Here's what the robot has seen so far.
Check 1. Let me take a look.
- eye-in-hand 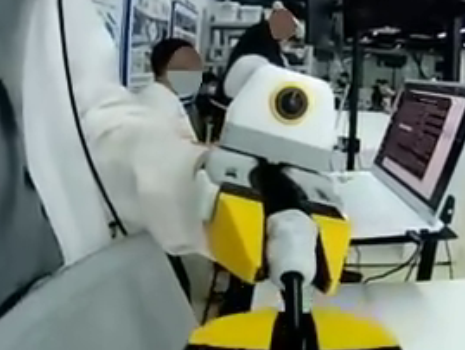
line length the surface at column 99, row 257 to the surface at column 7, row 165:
12 centimeters
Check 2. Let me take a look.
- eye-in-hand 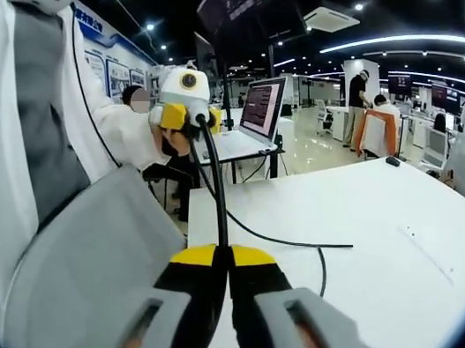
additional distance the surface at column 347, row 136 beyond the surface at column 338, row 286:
297 centimeters
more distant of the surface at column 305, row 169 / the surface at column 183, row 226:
the surface at column 305, row 169
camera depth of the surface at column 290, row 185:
67 centimeters
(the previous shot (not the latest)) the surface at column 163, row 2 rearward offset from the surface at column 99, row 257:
284 centimeters
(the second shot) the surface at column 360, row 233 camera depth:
39 centimeters
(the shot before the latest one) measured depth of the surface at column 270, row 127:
24 centimeters
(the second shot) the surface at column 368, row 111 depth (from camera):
206 centimeters
